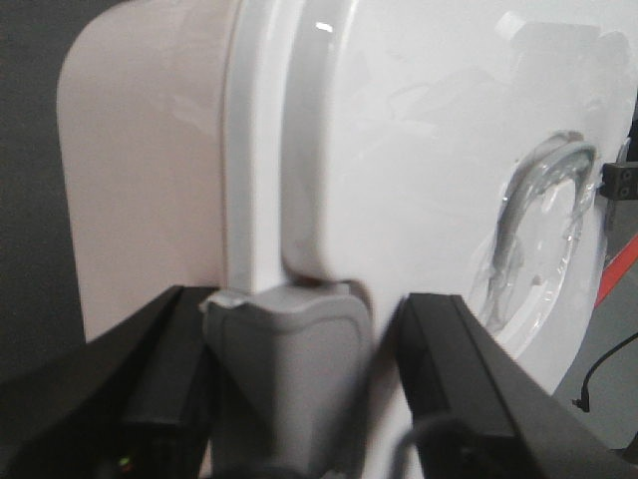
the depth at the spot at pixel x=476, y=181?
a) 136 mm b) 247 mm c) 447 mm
a)
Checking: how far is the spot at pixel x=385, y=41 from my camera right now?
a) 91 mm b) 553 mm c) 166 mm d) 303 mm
a)
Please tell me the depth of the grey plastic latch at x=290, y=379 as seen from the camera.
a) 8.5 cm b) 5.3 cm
a)
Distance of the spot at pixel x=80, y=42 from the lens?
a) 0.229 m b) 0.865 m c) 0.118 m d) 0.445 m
c)
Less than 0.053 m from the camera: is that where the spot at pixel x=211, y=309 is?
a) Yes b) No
b)
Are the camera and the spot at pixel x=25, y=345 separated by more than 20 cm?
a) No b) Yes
b)
